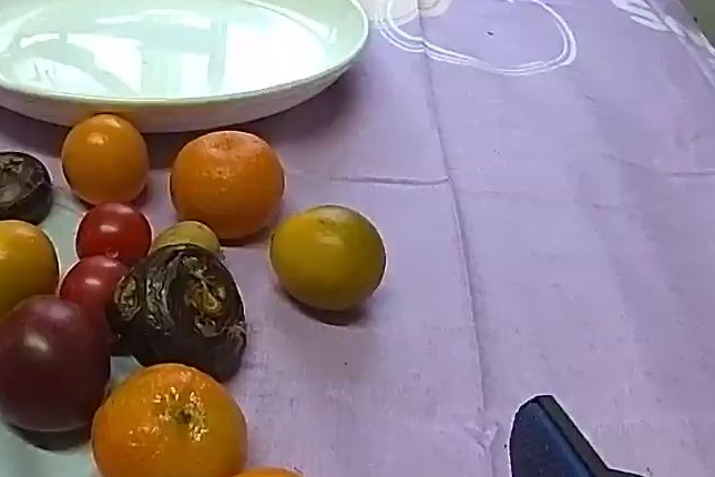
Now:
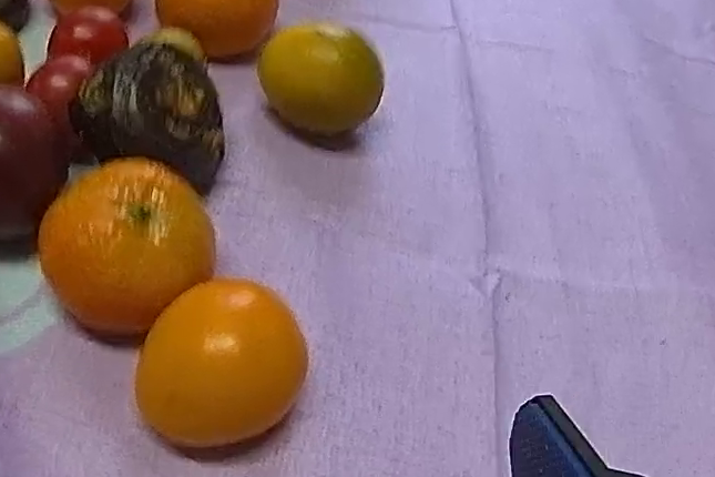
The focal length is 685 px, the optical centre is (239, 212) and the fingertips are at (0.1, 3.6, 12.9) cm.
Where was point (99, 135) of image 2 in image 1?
[135, 337]
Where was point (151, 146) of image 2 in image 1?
[184, 350]
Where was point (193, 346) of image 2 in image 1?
out of view
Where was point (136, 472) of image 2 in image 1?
out of view
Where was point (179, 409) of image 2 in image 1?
out of view
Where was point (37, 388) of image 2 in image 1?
out of view
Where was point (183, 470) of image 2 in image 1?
out of view
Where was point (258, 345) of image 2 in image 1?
out of view
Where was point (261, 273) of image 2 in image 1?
[286, 454]
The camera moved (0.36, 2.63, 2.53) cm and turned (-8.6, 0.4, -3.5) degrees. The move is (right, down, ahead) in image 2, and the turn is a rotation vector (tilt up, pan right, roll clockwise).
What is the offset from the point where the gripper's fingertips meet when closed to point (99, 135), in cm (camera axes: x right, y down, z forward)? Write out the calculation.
In image 1: (135, 337)
Lens distortion: small
With the camera's turn undone = (135, 337) rotated by (8.6, -0.4, 3.5) degrees = (127, 226)
Disparity in y = 226 - 135 = 91 px
Pixels from centre = 226 - 212 = 14 px
Depth = (focal length × move down - pixels from centre × move ahead) / disparity = (685 × 2.63 - 14 × 2.53) / 91 = (1801.55 - 35.42) / 91 = 1766.13 / 91 = 19.4 cm
Right of the camera = (x - centre x) × depth / focal length = (99 - 239) × 19.4 / 685 = -4.0 cm
Down from the camera = (y - centre y) × depth / focal length = (135 - 212) × 19.4 / 685 = -2.2 cm
From the fingertips = (right, down, depth) - fingertips = (-4.0, -2.2, 19.4) - (0.1, 3.6, 12.9) = (-4.1, -5.8, 6.5) cm
Is that point where the fingertips would close? no
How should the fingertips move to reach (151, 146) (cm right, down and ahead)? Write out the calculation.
In image 1: (184, 350)
Lens distortion: small
With the camera's turn undone = (184, 350) rotated by (8.6, -0.4, 3.5) degrees = (175, 242)
Disparity in y = 242 - 146 = 96 px
Pixels from centre = 242 - 212 = 30 px
Depth = (focal length × move down - pixels from centre × move ahead) / disparity = (685 × 2.63 - 30 × 2.53) / 96 = (1801.55 - 75.9) / 96 = 1725.65 / 96 = 18.0 cm
Right of the camera = (x - centre x) × depth / focal length = (151 - 239) × 18.0 / 685 = -2.3 cm
Down from the camera = (y - centre y) × depth / focal length = (146 - 212) × 18.0 / 685 = -1.7 cm
From the fingertips = (right, down, depth) - fingertips = (-2.3, -1.7, 18.0) - (0.1, 3.6, 12.9) = (-2.4, -5.3, 5.1) cm
Is that point where the fingertips would close? no
